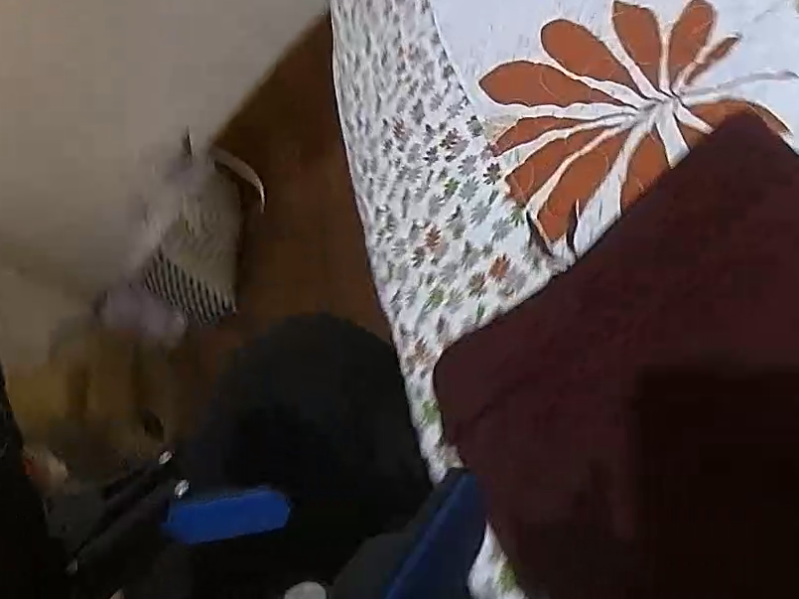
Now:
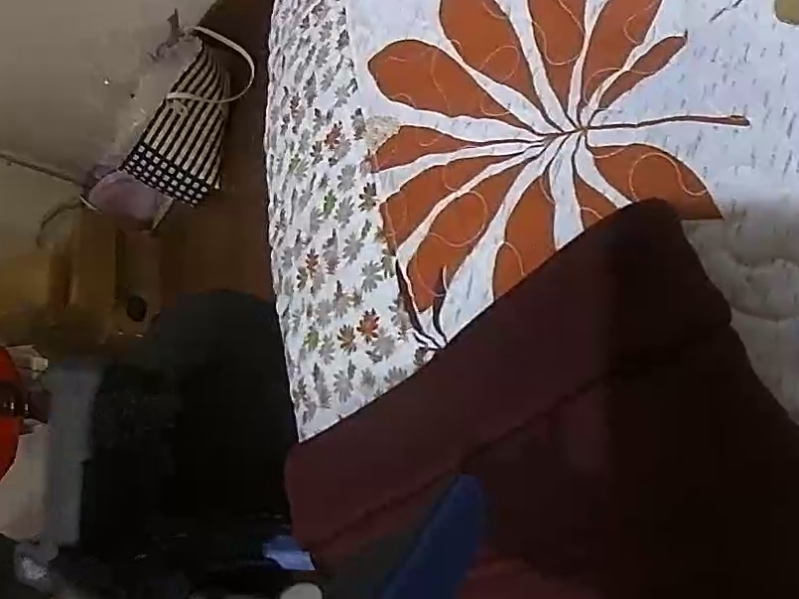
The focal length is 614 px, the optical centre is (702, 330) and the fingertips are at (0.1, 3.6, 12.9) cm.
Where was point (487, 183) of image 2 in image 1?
[605, 142]
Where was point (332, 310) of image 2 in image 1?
[461, 266]
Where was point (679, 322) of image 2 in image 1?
[778, 186]
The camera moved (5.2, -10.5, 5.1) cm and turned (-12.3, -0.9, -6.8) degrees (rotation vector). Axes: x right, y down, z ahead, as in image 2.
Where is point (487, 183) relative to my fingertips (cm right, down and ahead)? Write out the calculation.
In image 1: (605, 142)
Lens distortion: significant, but it mostly cancels in the depth
With the camera's turn undone = (605, 142) rotated by (12.3, 0.9, 6.8) degrees = (639, -25)
Parallax in y = -25 - 183 = -208 px
Pixels from centre = -25 - 330 = -355 px
Depth = (focal length * move down - pixels from centre * move ahead) / parallax = (614 * (-10.5) - (-355) * 5.1) / (-208) = (-6447 - (-1810.5)) / (-208) = -4636.5 / (-208) = 22.3 cm
Right of the camera ~ -8.3 cm
Down from the camera ~ -5.7 cm
Offset = (right, down, depth) - fingertips = (-8.3, -5.7, 22.3) - (0.1, 3.6, 12.9) = (-8.4, -9.3, 9.4) cm
Would closing now pinch that exact spot? no
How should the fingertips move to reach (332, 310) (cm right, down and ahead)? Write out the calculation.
In image 1: (461, 266)
Lens distortion: significant, but it mostly cancels in the depth
With the camera's turn undone = (461, 266) rotated by (12.3, 0.9, 6.8) degrees = (478, 99)
Parallax in y = 99 - 310 = -211 px
Pixels from centre = 99 - 330 = -231 px
Depth = (focal length * move down - pixels from centre * move ahead) / parallax = (614 * (-10.5) - (-231) * 5.1) / (-211) = (-6447 - (-1178.1)) / (-211) = -5268.9 / (-211) = 25.0 cm
Right of the camera ~ -17.3 cm
Down from the camera ~ -1.0 cm
Offset = (right, down, depth) - fingertips = (-17.3, -1.0, 25.0) - (0.1, 3.6, 12.9) = (-17.4, -4.6, 12.1) cm
Would closing now pinch that exact spot? no
